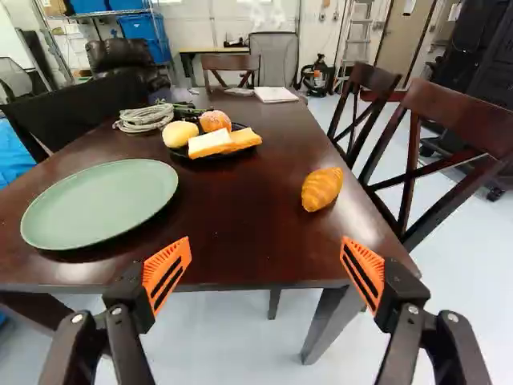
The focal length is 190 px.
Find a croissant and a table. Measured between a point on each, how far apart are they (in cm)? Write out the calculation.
Croissant: pixel (321, 189), depth ≈ 33.6 cm
Table: pixel (257, 216), depth ≈ 33.4 cm
Gap in the image plane ≈ 12.3 cm
Depth gap = 33.6 - 33.4 = 0.2 cm
Distance = sqrt(gap in the image plane^2 + depth gap^2) = sqrt(12.3^2 + 0.2^2) = 12.3 cm
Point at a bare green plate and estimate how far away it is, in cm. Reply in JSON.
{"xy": [104, 201], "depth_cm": 34.8}
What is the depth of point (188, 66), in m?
3.366
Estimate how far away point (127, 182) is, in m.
0.394
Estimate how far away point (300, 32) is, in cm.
359.2
